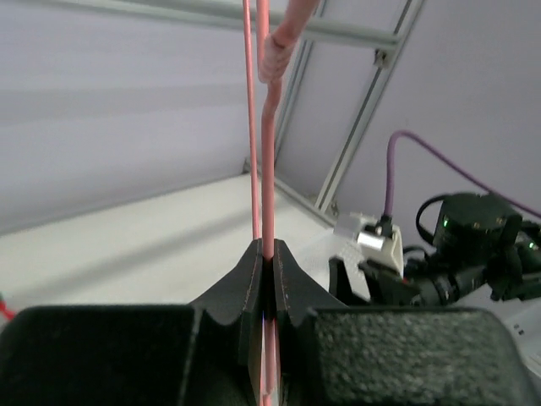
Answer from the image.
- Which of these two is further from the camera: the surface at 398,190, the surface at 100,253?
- the surface at 398,190
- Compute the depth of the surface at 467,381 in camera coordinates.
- 0.029 m
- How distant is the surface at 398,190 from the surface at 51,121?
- 0.799 m
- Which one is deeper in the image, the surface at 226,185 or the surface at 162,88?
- the surface at 226,185
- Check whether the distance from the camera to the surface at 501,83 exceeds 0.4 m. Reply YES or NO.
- YES
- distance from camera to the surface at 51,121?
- 0.624 m
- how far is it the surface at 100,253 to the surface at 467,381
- 0.749 m
